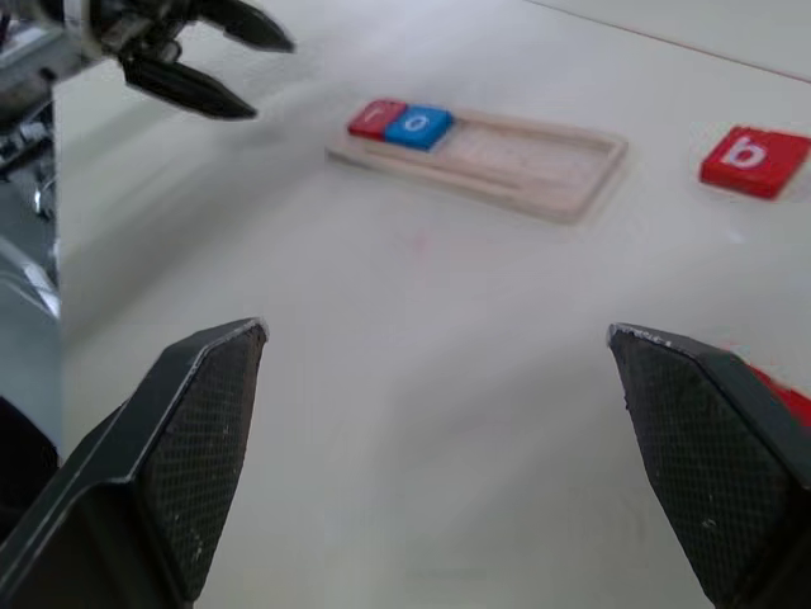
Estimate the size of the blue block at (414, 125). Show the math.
Physical span ≈ 3.1 cm
Edge pixels: (395, 121), (445, 132)
Span in the image = √((445 − 395)² + (132 − 121)²) = 51 px
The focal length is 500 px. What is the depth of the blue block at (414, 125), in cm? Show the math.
Depth = focal length × physical span ÷ span in the image = 500 × 3.1 ÷ 51 = 30.4 cm
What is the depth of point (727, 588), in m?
0.065
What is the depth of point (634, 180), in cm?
22.2
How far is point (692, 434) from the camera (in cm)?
7.3
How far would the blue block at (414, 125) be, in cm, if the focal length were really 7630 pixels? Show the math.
Depth = focal length × physical span ÷ span in the image = 7630 × 3.1 ÷ 51 = 463.8 cm
